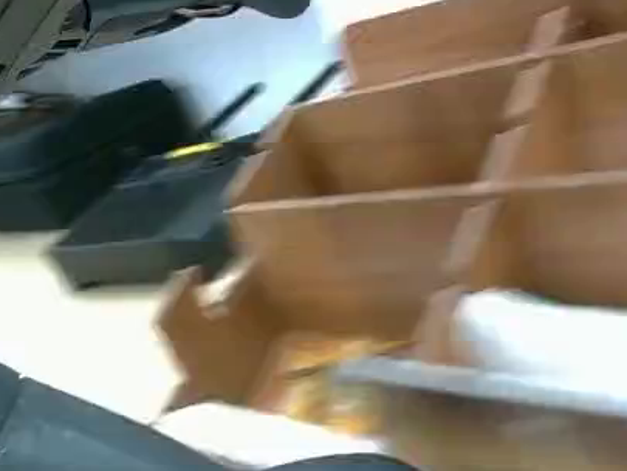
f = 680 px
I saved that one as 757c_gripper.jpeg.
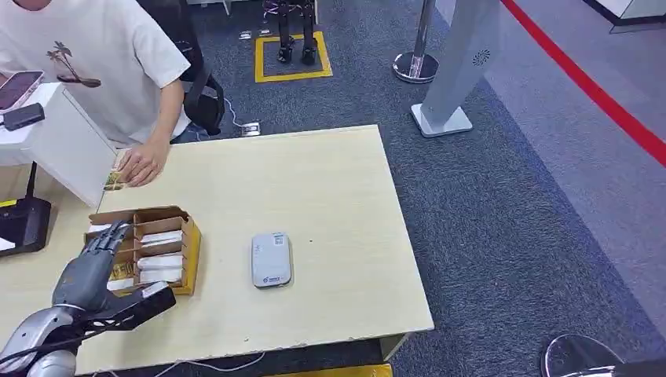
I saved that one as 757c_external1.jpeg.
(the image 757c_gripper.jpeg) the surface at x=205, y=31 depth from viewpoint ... 76.5cm.
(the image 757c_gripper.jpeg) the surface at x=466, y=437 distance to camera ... 8.7cm.
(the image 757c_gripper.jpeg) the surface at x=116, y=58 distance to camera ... 88.3cm.
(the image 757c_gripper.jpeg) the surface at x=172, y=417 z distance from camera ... 21.8cm.
